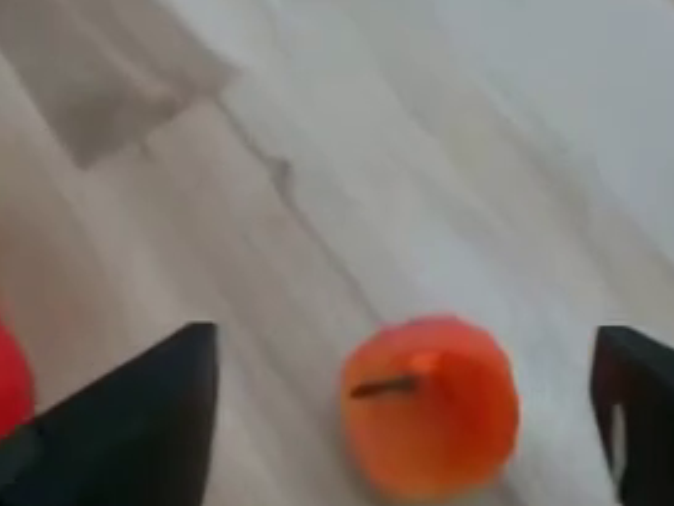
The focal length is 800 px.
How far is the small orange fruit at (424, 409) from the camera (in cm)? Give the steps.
True span: about 3.0 cm
Opposite edges: (341, 409), (519, 409)
Span in pixels = 519 - 341 = 178 px
Depth = focal length * true span / span in pixels = 800 * 3.0 / 178 = 13.5 cm
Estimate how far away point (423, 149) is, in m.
0.170
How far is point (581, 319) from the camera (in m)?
0.156
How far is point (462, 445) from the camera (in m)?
0.133
